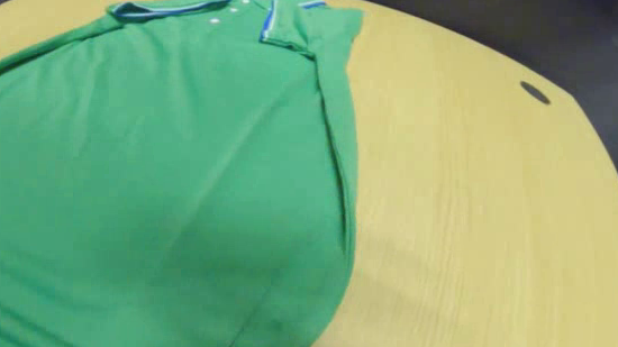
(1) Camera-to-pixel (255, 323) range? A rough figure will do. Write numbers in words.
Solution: One hundred forty-two millimetres
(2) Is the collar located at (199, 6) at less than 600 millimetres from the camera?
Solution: Yes
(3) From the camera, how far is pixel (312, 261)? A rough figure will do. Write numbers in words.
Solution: One hundred seventy-two millimetres
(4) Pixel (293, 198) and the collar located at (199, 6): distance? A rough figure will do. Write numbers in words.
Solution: Three hundred thirty-three millimetres
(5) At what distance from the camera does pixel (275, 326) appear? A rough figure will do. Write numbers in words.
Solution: One hundred forty-three millimetres
